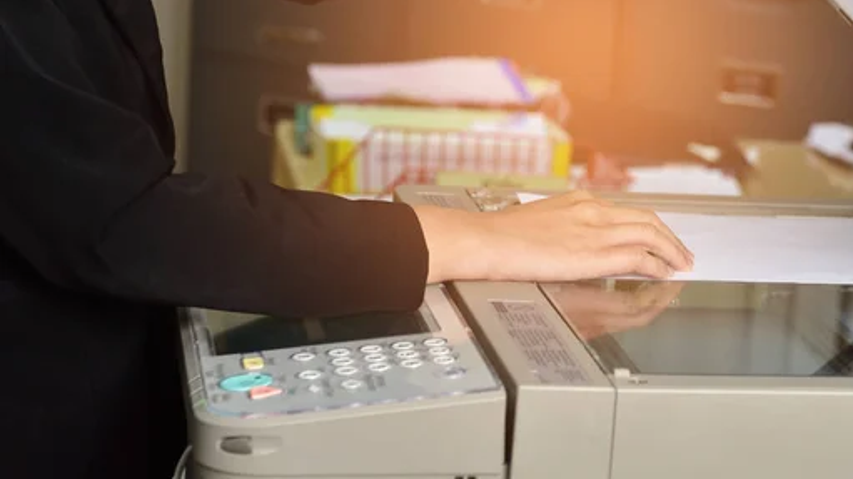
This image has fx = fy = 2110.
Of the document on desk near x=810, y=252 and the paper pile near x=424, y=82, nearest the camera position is the document on desk.
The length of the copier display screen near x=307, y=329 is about 0.13 m.
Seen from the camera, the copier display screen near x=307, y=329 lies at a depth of 1.23 m.
